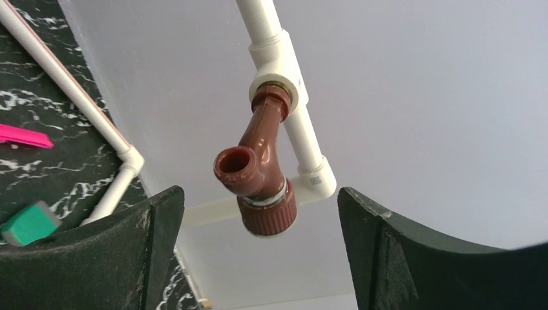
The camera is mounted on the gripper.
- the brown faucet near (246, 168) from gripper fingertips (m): 0.029
